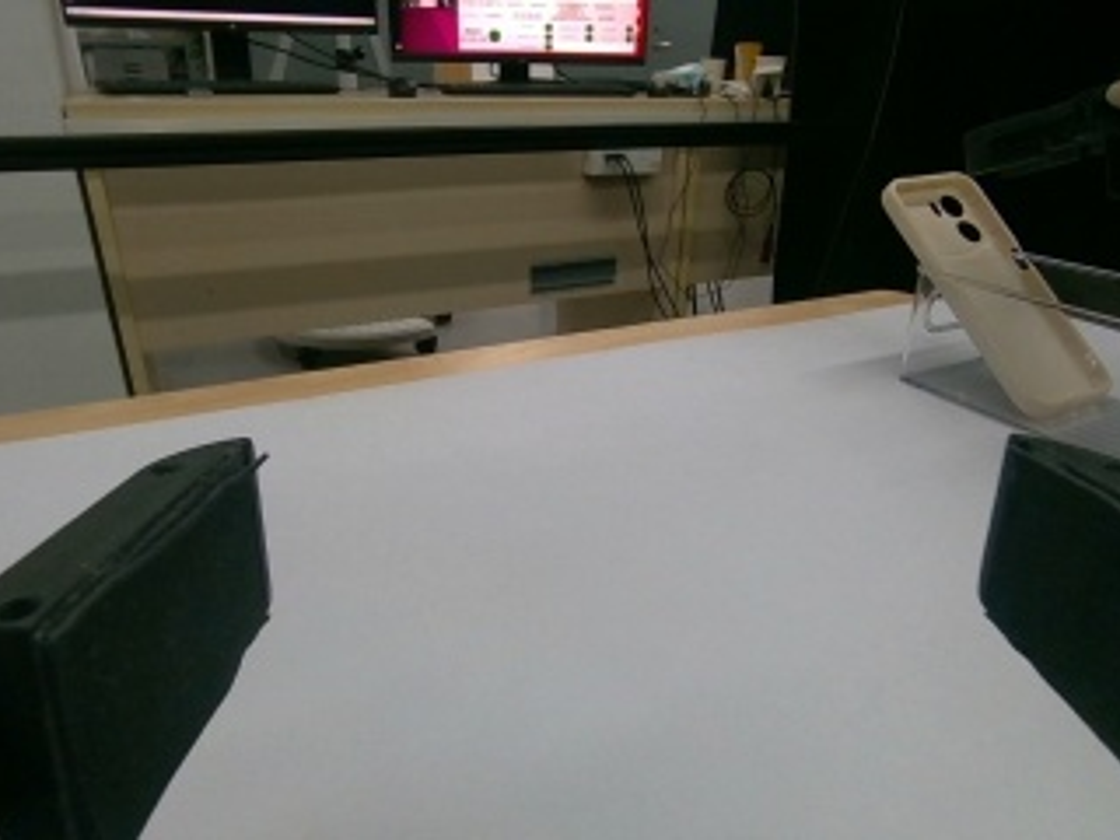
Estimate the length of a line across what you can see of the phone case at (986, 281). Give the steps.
Real span ~ 17.1 cm
Edges: (914, 178), (1075, 408)
Span in pixels = sqrt((1075 - 914)**2 + (408 - 178)**2) = 281 px
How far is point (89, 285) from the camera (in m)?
1.261
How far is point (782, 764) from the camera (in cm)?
21.3
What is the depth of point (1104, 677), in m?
0.078
